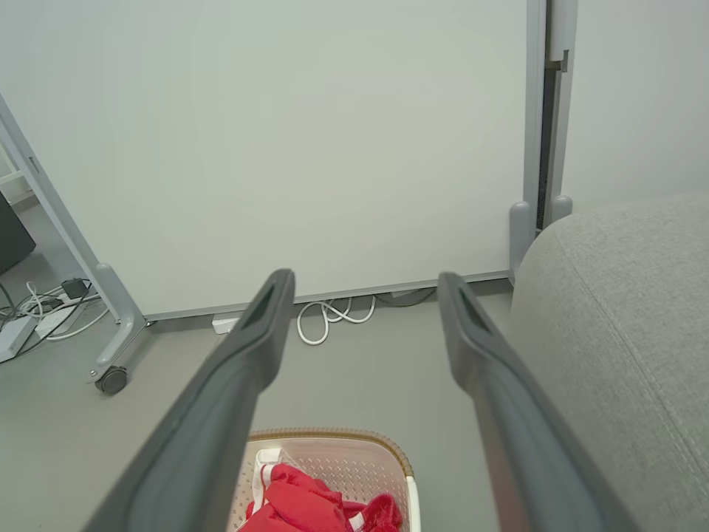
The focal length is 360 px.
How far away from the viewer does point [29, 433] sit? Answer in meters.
approximately 0.788 meters
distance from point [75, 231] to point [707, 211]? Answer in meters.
approximately 1.116 meters
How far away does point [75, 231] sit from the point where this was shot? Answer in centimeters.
approximately 82.9 centimeters
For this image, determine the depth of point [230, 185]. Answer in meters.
approximately 0.736 meters
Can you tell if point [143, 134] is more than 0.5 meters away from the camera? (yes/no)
yes
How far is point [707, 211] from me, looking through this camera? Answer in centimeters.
approximately 34.6 centimeters
